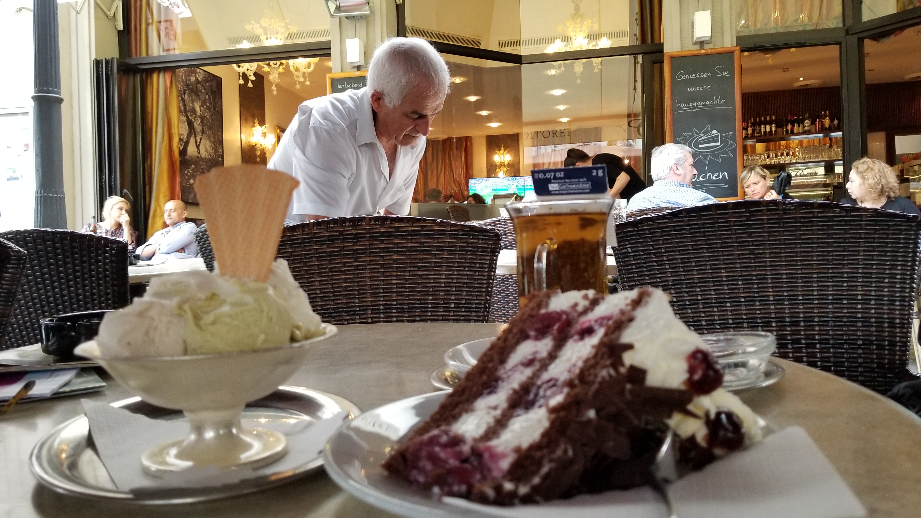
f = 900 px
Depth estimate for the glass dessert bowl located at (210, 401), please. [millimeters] 425
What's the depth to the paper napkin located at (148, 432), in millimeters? 470
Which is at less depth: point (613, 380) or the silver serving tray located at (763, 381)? point (613, 380)
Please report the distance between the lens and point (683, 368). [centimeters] 39.7
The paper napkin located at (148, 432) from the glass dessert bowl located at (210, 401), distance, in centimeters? 6.8
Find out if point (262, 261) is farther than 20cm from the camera Yes
